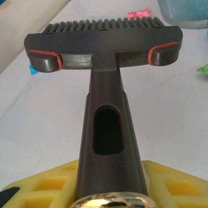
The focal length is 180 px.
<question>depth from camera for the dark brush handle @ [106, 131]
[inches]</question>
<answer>3in</answer>
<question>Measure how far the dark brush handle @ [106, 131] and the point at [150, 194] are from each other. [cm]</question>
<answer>3cm</answer>
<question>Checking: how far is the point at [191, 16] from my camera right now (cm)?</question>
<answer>33cm</answer>
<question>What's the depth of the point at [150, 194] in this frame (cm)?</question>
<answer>6cm</answer>
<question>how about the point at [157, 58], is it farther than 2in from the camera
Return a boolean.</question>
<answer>True</answer>
